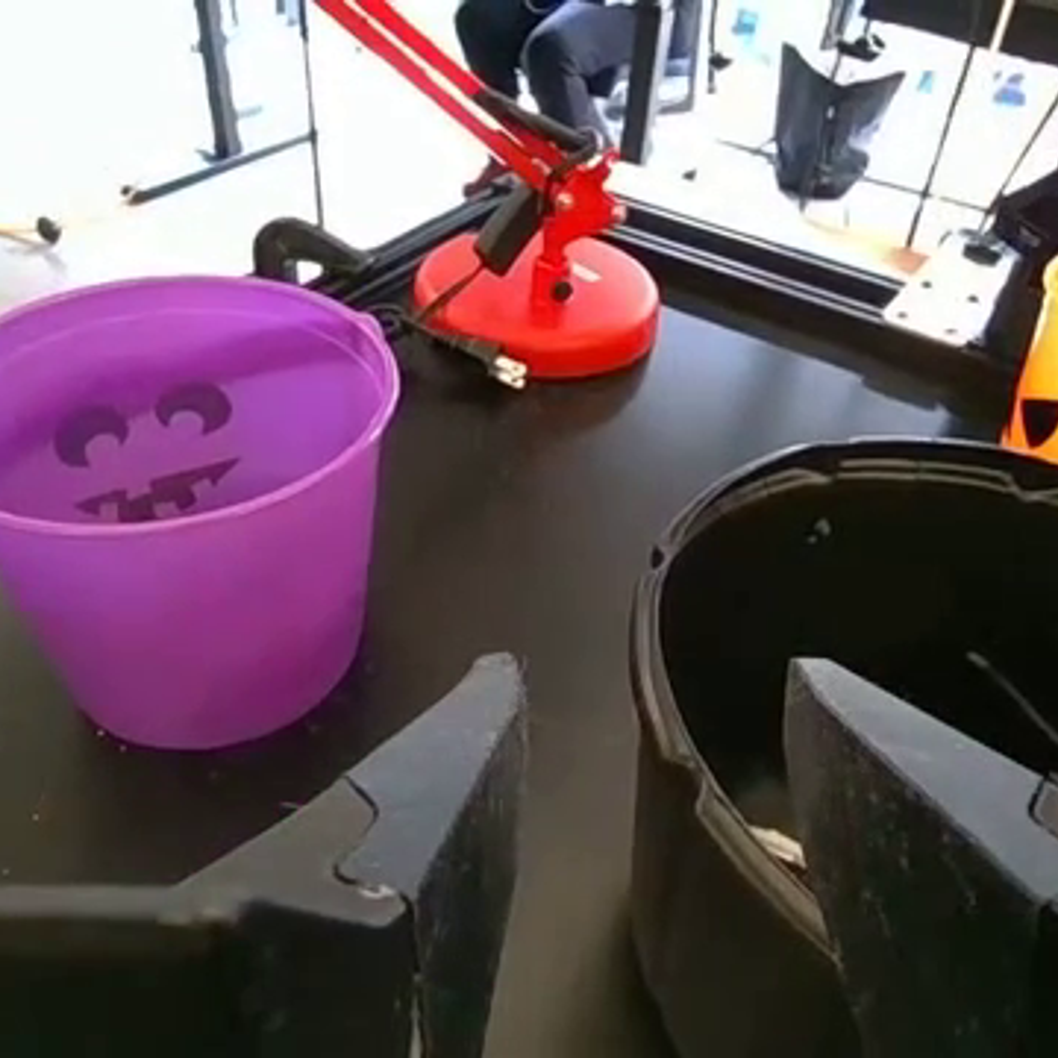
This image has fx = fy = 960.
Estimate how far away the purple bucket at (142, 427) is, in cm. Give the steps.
True span ~ 15.7 cm
Edge pixels: (99, 720), (167, 281)
Span in pixels = sqrt((167 - 99)**2 + (720 - 281)**2) = 444 px
Depth = focal length * true span / span in pixels = 960 * 15.7 / 444 = 33.9 cm
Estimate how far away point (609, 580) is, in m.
0.41
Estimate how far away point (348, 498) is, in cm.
28.9
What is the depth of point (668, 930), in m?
0.21
